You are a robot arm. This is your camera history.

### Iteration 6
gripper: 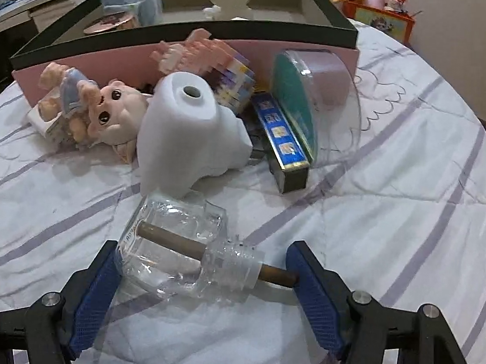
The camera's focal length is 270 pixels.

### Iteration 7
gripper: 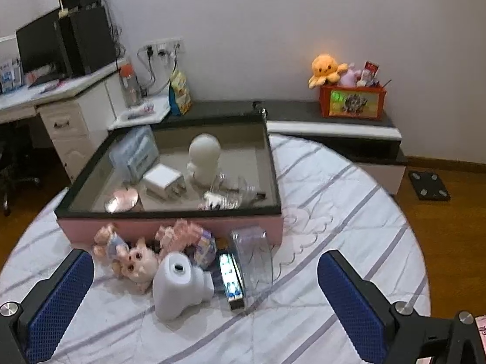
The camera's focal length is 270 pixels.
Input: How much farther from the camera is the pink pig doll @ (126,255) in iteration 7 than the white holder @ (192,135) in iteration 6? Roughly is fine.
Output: 145 millimetres
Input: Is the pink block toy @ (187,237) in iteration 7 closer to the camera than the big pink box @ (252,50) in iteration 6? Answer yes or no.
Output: No
